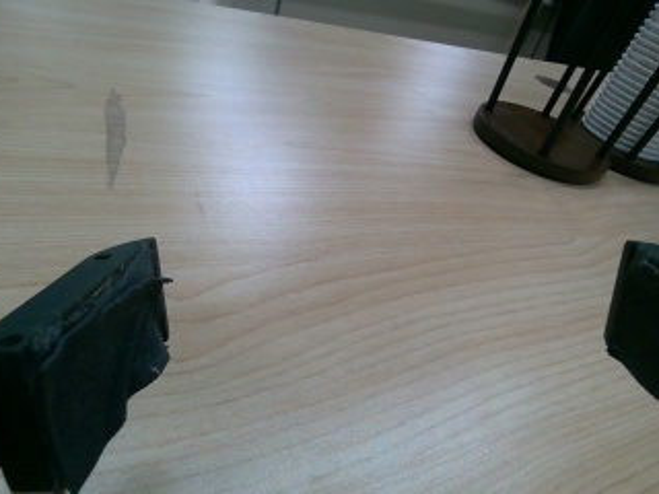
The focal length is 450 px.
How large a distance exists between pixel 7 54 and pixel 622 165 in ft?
1.420

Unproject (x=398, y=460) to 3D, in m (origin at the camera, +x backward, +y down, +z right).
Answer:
(-0.134, 0.064, 0.021)

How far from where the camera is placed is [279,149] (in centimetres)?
25.3

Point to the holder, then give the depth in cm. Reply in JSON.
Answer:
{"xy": [534, 132], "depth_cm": 34.1}

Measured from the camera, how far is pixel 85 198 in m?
0.186

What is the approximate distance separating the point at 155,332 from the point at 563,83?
0.391 m

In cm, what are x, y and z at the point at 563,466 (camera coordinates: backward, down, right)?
(-14.5, 7.3, 7.7)

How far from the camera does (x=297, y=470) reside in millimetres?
125

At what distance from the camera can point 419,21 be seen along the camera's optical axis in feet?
5.478

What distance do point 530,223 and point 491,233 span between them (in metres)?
0.037

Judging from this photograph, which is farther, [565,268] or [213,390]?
[565,268]

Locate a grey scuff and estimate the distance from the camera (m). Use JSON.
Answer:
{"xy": [114, 128], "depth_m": 0.229}

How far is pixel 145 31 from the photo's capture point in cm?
33.0

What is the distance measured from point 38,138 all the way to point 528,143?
0.301 metres

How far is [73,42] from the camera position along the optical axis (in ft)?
0.950

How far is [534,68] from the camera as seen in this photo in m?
0.561

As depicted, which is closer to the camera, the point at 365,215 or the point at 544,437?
the point at 544,437

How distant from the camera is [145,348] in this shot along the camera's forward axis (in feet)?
0.268

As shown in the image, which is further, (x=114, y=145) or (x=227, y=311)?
(x=114, y=145)
